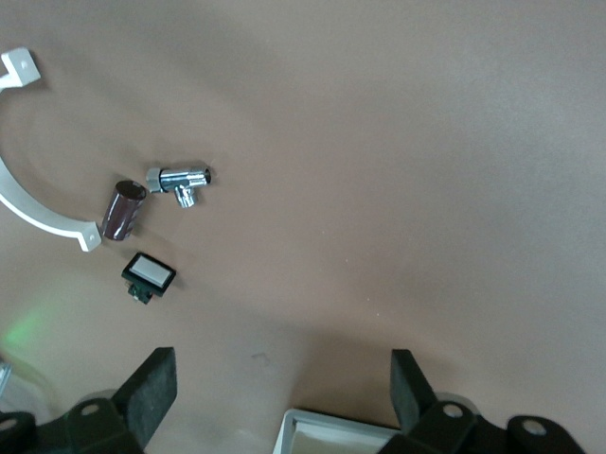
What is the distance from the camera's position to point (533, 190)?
331 millimetres

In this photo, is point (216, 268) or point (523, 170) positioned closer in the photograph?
point (523, 170)

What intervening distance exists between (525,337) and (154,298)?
44.7 cm

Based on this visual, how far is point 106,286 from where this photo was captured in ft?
1.497

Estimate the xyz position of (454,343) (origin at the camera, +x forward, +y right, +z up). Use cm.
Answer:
(44.1, 18.0, -13.6)

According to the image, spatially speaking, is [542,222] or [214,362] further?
[214,362]

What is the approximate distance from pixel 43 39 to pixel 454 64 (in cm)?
34.2

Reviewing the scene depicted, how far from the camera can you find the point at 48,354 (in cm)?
54.4

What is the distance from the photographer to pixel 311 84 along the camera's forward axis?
0.305 m

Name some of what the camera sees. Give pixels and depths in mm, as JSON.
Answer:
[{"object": "white curved bracket", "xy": [39, 213], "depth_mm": 394}, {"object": "chrome fitting", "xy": [180, 179], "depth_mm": 345}, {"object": "brown cylinder", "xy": [122, 211], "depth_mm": 362}]

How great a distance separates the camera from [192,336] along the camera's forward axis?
1.596 feet

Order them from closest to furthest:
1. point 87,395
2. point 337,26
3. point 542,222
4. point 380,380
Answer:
point 337,26, point 542,222, point 380,380, point 87,395

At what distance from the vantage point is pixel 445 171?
1.086 feet

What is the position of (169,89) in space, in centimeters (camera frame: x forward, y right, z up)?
(32.0, -12.0, 12.5)

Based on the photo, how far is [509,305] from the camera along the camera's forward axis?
401 millimetres

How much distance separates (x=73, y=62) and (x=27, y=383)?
0.538 metres

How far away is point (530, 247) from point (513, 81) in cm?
16.4

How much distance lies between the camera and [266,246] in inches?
15.61
